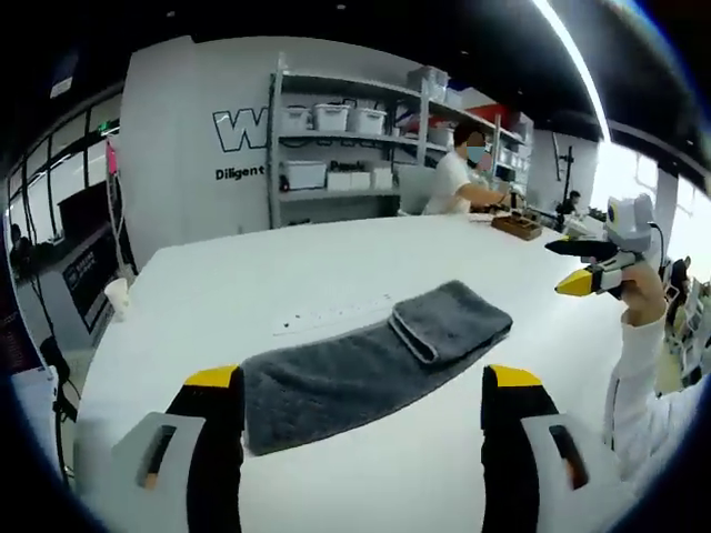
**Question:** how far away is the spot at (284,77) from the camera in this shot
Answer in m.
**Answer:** 1.43 m

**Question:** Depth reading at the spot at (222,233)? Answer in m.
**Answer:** 2.25 m

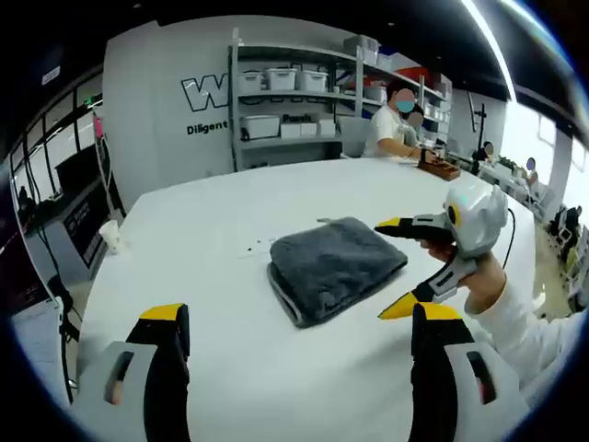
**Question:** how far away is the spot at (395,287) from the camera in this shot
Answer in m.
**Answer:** 0.34 m

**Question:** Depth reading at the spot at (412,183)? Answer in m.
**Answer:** 0.84 m

